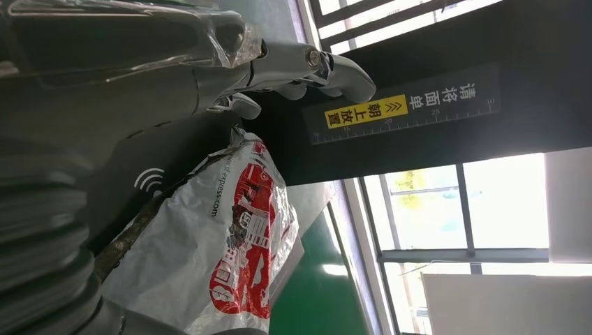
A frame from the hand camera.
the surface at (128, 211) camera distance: 0.211 meters
